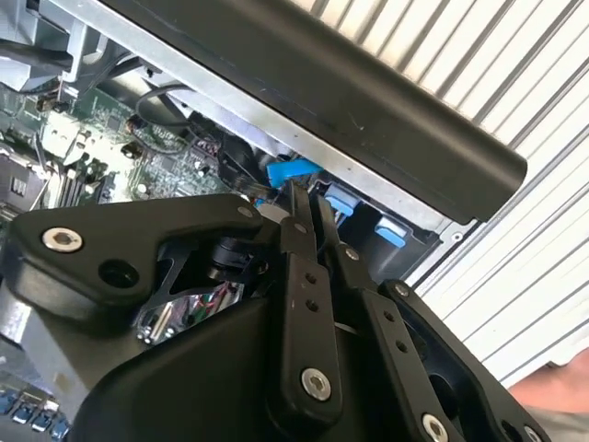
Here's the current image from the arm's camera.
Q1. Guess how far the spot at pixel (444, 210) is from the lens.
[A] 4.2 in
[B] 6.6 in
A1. B

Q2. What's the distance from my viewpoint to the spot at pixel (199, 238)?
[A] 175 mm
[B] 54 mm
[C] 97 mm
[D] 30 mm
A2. C

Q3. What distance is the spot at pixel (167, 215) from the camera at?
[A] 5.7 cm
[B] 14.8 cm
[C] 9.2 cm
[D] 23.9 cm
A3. C

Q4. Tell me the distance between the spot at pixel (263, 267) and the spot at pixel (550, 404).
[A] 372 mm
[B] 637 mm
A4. B

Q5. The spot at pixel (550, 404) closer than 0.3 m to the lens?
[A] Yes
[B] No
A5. B

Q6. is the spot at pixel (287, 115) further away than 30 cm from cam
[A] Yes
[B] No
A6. B

